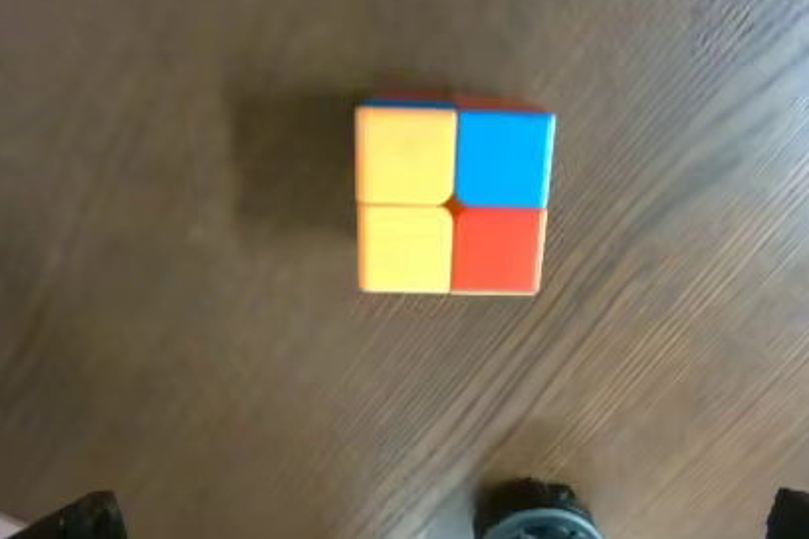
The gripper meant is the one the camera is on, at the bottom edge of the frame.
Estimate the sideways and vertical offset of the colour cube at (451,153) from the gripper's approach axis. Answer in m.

It's 0.005 m right and 0.035 m up in the gripper's frame.

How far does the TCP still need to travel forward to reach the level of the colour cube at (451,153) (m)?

That'd be 0.093 m.

